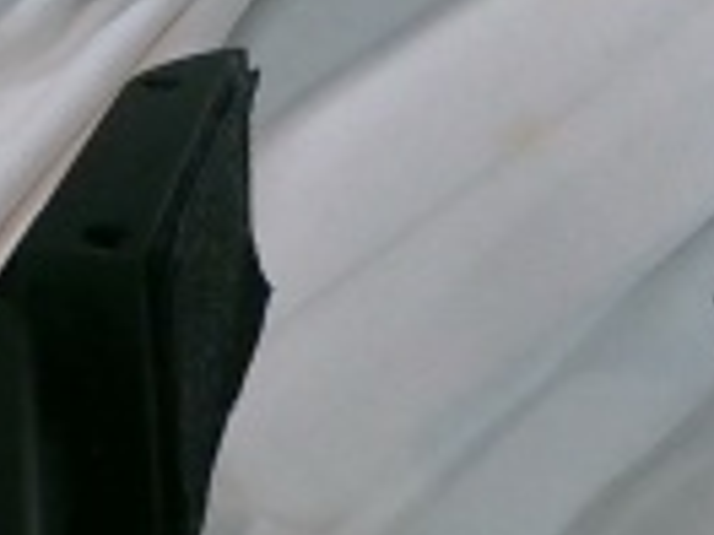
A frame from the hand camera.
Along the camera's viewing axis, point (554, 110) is nine inches out.
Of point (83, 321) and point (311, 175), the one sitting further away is point (311, 175).
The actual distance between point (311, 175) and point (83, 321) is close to six inches.
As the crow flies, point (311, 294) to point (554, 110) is two inches.
